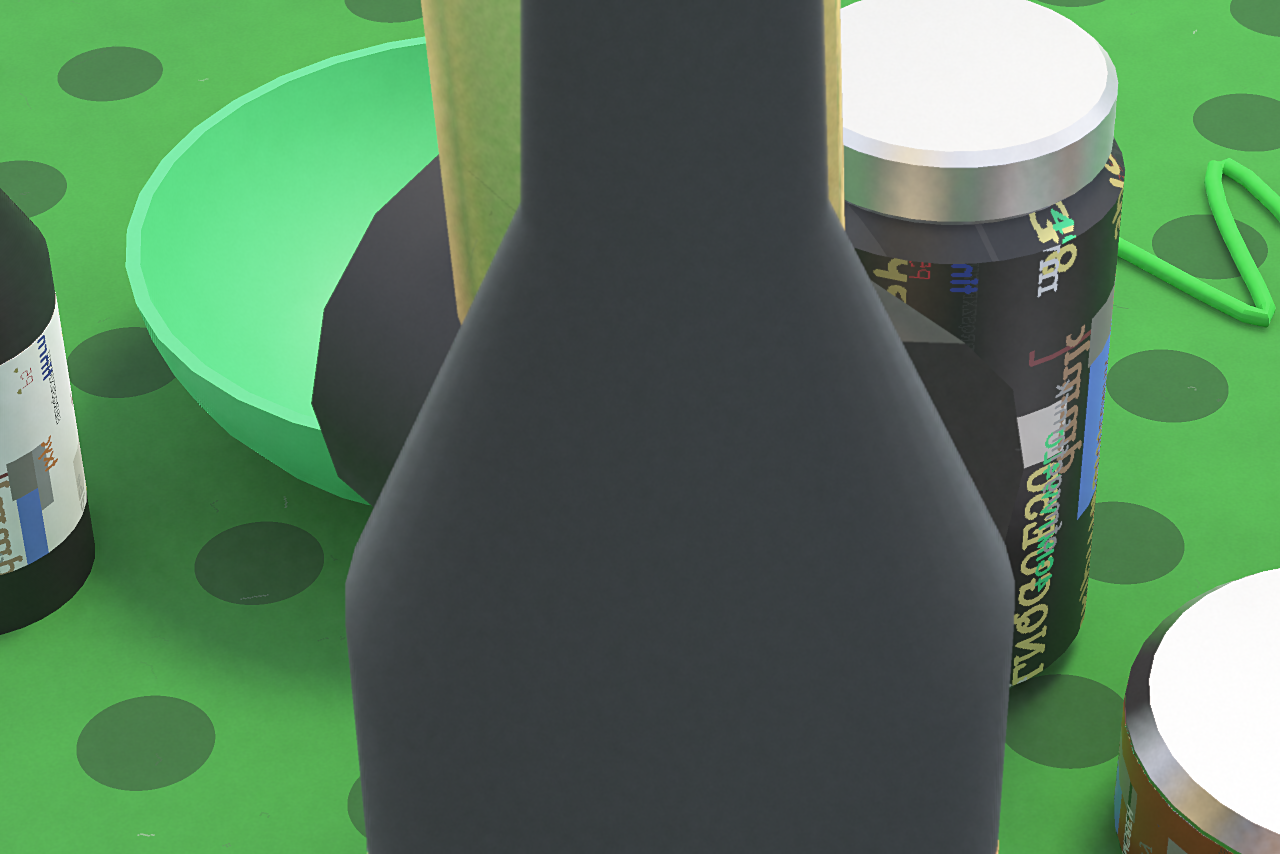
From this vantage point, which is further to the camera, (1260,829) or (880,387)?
(1260,829)

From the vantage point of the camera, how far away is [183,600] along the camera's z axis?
647mm

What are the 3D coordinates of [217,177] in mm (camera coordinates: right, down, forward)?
(-93, -55, 703)

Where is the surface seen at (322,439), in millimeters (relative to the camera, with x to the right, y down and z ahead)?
(-61, 2, 615)

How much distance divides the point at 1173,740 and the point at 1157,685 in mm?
14

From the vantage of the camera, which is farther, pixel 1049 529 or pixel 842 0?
pixel 842 0

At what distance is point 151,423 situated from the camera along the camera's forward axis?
69.4 centimetres

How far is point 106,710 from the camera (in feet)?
2.04

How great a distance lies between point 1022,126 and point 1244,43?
0.28 m

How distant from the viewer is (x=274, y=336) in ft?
2.29

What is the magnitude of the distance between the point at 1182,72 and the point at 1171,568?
19.4 centimetres

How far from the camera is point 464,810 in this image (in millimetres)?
343

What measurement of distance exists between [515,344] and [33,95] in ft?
1.64

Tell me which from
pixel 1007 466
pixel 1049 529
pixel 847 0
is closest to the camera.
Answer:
pixel 1007 466

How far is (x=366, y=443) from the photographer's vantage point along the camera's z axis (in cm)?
48.5

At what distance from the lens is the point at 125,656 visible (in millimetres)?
634

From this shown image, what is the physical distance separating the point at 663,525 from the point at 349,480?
18.4 centimetres

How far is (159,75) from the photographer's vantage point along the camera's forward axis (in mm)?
809

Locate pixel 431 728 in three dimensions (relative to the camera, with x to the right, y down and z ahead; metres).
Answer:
(-0.022, 0.032, 0.341)

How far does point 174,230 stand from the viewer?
68.7 centimetres

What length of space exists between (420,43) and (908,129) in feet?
0.68

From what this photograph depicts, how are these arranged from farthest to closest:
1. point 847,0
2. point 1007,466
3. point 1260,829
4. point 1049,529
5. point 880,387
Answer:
point 847,0, point 1049,529, point 1260,829, point 1007,466, point 880,387
